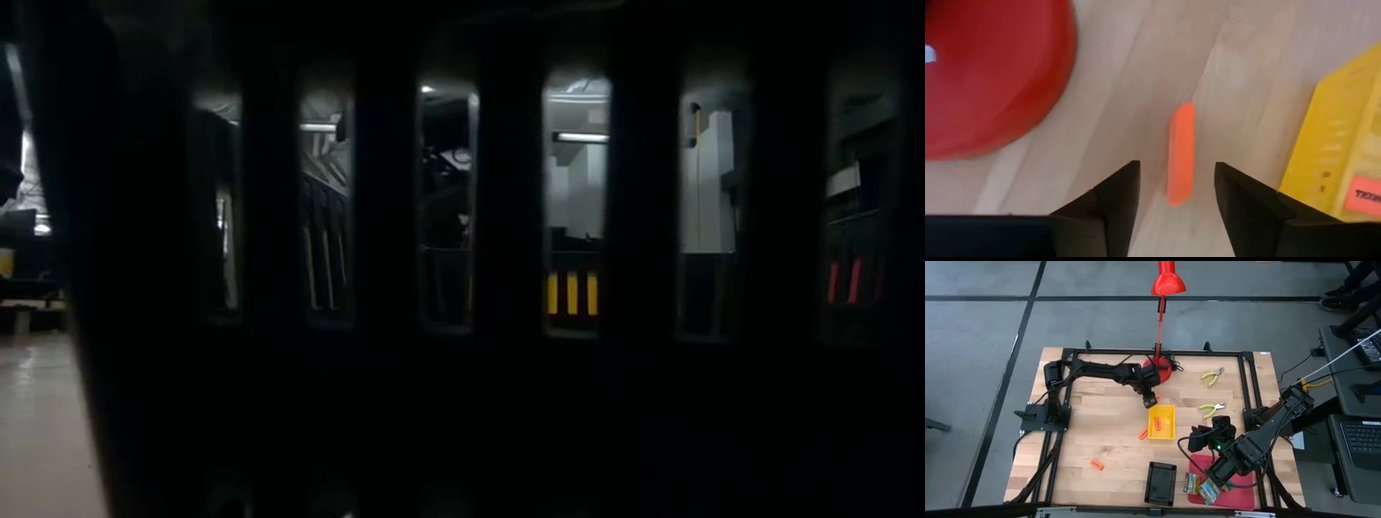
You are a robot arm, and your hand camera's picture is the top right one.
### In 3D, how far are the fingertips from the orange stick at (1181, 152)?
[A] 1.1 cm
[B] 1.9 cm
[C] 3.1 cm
[C]

